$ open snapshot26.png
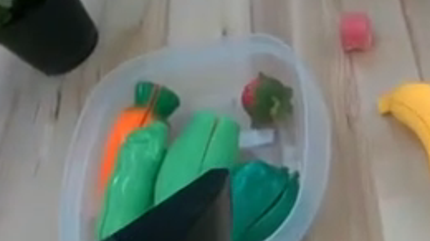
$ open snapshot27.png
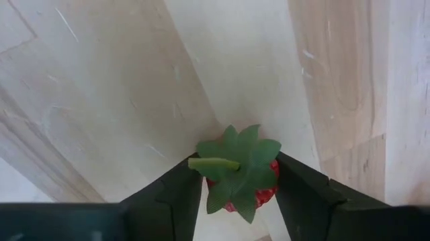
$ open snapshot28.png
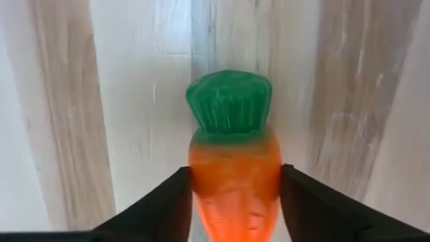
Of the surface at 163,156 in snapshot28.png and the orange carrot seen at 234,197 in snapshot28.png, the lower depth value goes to the orange carrot seen at 234,197 in snapshot28.png.
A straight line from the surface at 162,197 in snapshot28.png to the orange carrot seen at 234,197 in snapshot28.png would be 0.03 m long.
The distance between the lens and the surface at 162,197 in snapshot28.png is 0.08 m.
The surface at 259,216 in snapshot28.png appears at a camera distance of 0.10 m.
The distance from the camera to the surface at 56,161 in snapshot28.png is 0.14 m.
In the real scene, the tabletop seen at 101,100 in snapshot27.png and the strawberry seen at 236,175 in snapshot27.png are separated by 0.06 m, point to point.
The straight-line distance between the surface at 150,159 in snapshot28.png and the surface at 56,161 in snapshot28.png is 0.05 m.
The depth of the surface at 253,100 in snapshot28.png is 0.10 m.
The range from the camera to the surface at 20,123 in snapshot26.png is 0.49 m.
